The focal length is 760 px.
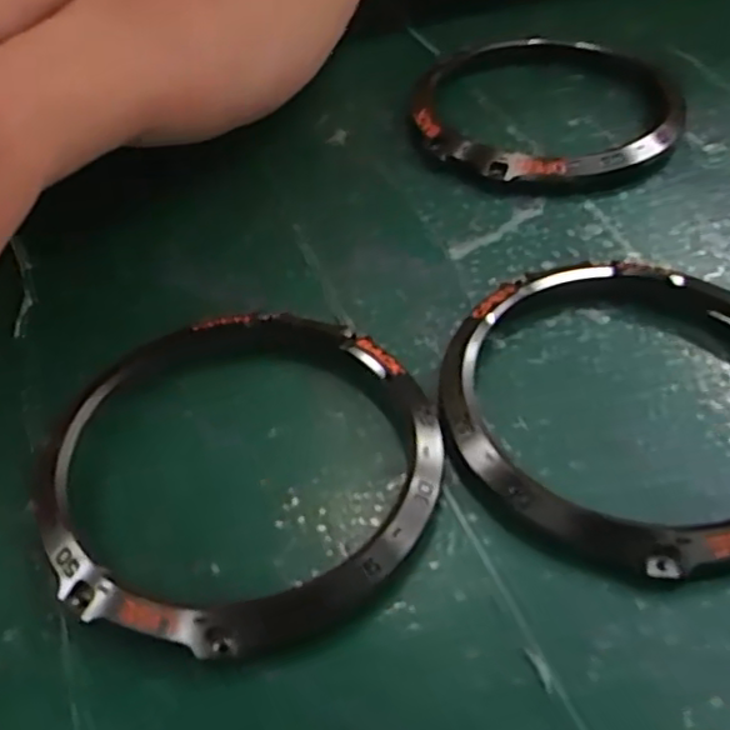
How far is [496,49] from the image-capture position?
0.152 metres

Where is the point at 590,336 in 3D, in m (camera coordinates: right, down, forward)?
(0.030, -0.004, 0.103)

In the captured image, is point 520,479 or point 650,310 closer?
point 520,479

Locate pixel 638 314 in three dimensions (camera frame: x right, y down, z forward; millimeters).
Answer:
(38, -7, 106)

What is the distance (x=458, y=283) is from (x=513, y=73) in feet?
0.188

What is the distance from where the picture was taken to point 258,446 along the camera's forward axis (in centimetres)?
9.3

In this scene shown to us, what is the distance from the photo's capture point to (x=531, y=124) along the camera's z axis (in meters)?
0.137

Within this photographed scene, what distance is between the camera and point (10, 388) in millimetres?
103

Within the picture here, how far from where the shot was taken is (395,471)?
86mm

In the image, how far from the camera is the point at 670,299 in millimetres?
107

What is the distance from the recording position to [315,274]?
0.377 feet

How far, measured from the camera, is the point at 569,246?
114 mm

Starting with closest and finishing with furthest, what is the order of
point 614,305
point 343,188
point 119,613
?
1. point 119,613
2. point 614,305
3. point 343,188

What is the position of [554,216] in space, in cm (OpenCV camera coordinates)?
(2.9, -2.3, 11.9)

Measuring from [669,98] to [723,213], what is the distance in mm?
28

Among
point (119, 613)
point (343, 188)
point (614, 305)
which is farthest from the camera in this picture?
point (343, 188)

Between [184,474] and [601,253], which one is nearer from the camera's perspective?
[184,474]

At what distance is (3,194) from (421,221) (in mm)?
59

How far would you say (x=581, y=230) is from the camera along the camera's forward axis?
0.116 m

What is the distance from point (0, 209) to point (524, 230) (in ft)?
0.236

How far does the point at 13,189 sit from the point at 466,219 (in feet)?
0.209

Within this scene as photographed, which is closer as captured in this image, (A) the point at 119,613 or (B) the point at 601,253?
(A) the point at 119,613
